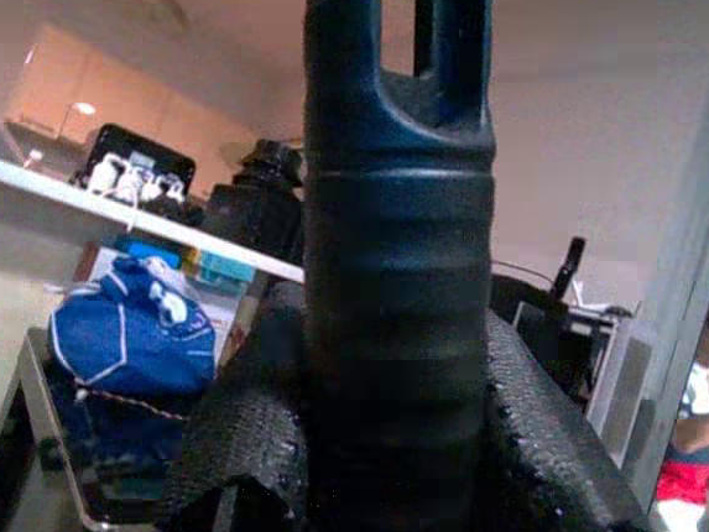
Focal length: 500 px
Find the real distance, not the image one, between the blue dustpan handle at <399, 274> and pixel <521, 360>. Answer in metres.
0.025
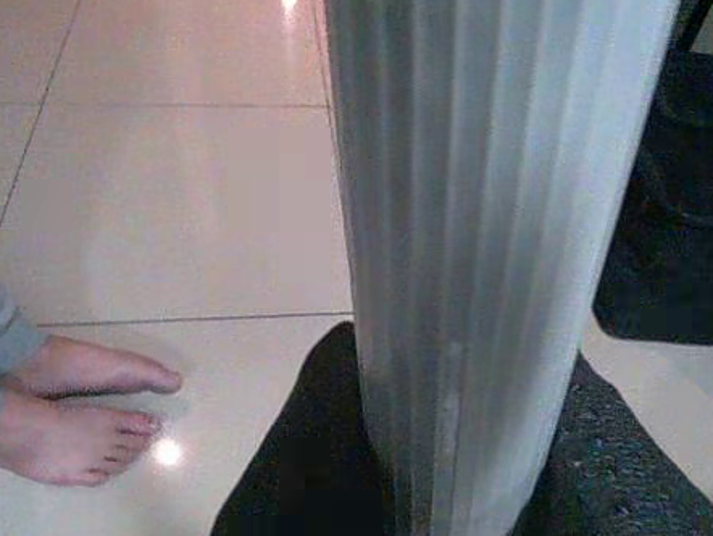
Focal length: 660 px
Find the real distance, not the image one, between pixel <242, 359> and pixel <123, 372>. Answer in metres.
0.162
